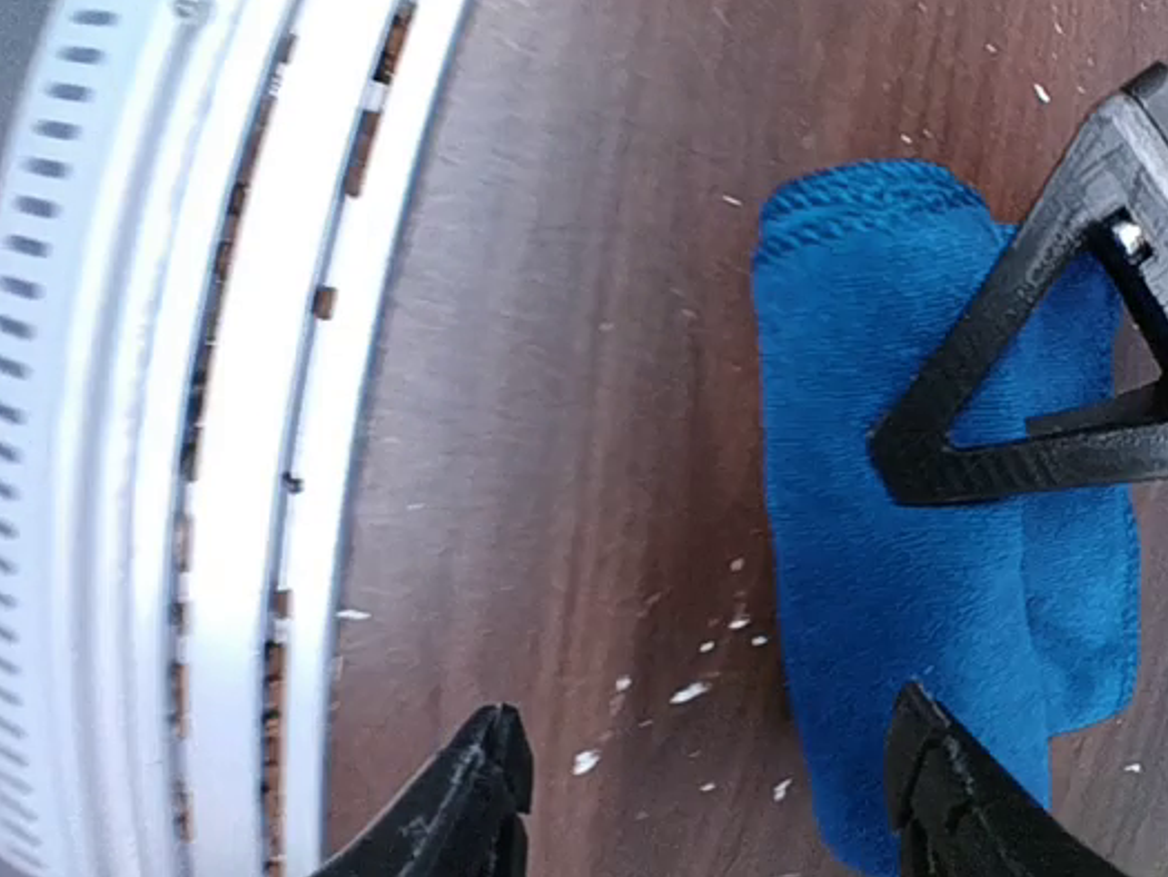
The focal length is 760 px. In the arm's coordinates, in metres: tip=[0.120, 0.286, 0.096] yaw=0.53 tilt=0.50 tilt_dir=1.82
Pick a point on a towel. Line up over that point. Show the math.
Towel: at (911, 546)
Where the gripper would land: (657, 592)
Error right in the picture ~ 0.044 m
Error up in the picture ~ 0.018 m
Picture right, in the arm's axes = (cos(yaw), sin(yaw)) = (cos(0.53), sin(0.53)) = (0.863, 0.506)
Picture up, in the arm's axes = (-sin(yaw), cos(yaw)) = (-0.506, 0.863)
Move = error right * picture right + error up * picture up = 0.044 * (0.863, 0.506) + 0.018 * (-0.506, 0.863) = (0.029, 0.038) m
New position = tip + move = (0.120, 0.286) + (0.029, 0.038) = (0.149, 0.324) m
Distance to move = sqrt(0.029**2 + 0.038**2) = 0.048 m
Lined up to begin with (within 0.02 m)? 0.048 >= 0.02, so no
